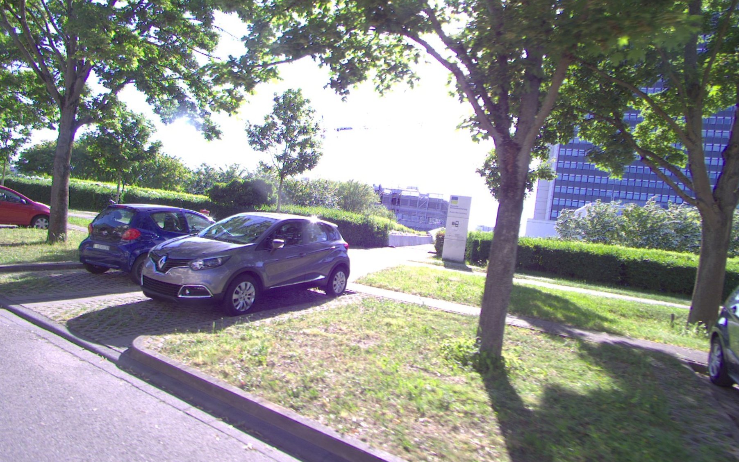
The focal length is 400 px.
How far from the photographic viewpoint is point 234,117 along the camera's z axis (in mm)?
5987

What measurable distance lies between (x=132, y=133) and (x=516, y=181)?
75.8ft

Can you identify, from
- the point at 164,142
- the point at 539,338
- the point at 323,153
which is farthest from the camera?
the point at 164,142

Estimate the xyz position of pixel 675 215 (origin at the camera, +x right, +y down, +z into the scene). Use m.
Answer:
(24.46, -1.15, 32.88)

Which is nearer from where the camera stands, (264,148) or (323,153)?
(264,148)

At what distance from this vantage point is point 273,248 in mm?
6511

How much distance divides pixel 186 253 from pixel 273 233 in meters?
1.45

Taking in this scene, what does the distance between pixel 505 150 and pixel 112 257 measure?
6909 millimetres

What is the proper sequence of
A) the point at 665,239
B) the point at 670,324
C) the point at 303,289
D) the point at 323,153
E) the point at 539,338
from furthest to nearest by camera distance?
the point at 665,239 → the point at 323,153 → the point at 670,324 → the point at 303,289 → the point at 539,338

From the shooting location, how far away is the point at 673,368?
17.8 ft

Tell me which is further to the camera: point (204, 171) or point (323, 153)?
point (204, 171)

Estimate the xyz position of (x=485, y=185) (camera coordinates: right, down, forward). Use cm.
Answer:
(451, -172, 1586)

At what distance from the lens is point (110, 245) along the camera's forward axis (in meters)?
7.43

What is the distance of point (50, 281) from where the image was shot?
23.0ft

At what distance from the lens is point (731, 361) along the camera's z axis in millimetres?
4844

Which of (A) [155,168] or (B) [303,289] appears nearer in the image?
(B) [303,289]

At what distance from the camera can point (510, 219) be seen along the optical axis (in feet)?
16.2

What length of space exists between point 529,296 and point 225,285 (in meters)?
7.60

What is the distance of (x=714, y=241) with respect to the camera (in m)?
9.01

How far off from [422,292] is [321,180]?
49.0 metres

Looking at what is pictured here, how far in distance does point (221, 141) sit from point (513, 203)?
32.1 feet

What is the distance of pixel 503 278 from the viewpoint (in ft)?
16.2

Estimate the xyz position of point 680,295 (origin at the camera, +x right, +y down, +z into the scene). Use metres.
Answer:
(13.19, 2.66, 17.36)
